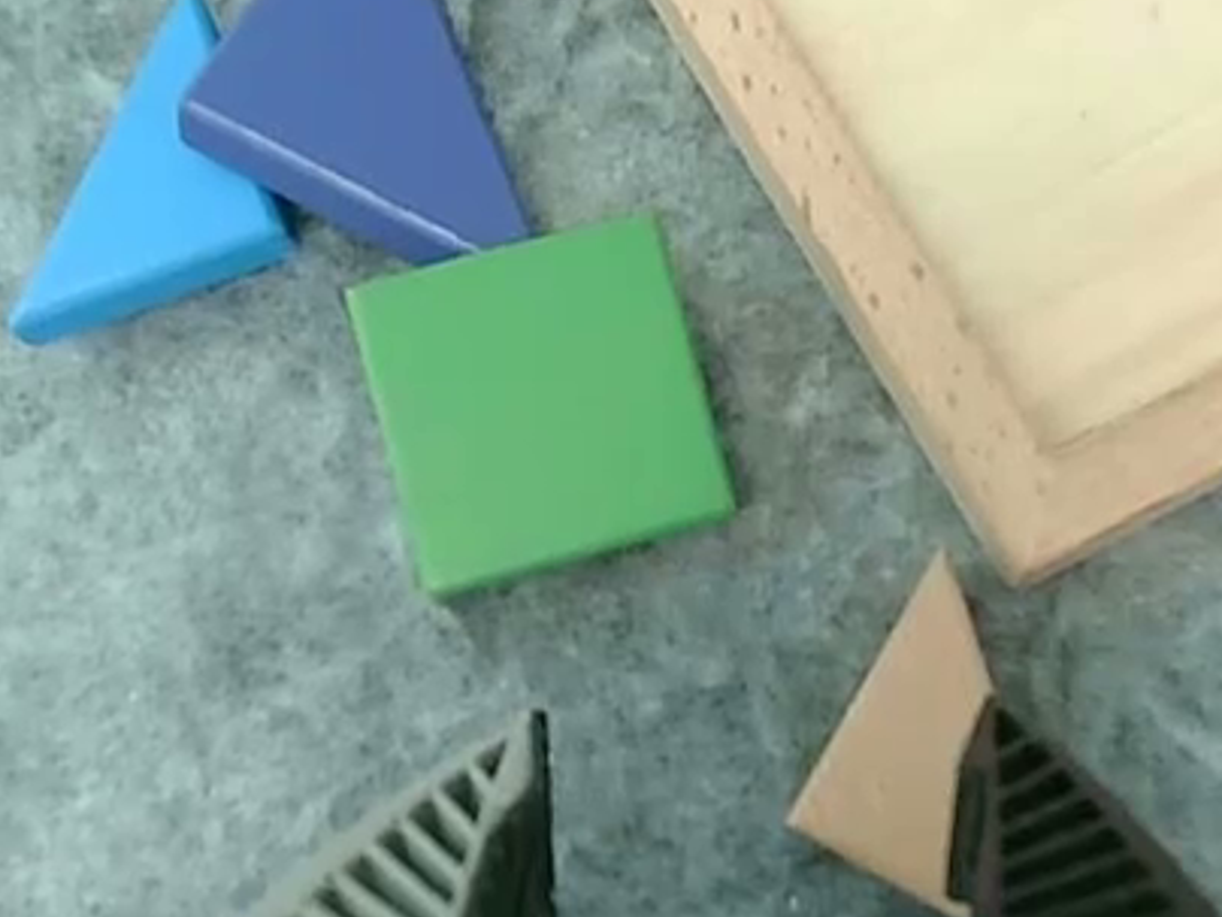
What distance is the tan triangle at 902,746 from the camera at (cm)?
Approximately 13 centimetres.
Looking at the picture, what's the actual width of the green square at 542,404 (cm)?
I'd say 3 centimetres.
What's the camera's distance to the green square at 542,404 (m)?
I'd say 0.13 metres.
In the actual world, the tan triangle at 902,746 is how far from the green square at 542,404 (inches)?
Around 2 inches, point to point.
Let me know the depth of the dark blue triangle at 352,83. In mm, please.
It's 145 millimetres away.
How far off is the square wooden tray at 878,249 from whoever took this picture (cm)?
Looks like 14 centimetres.
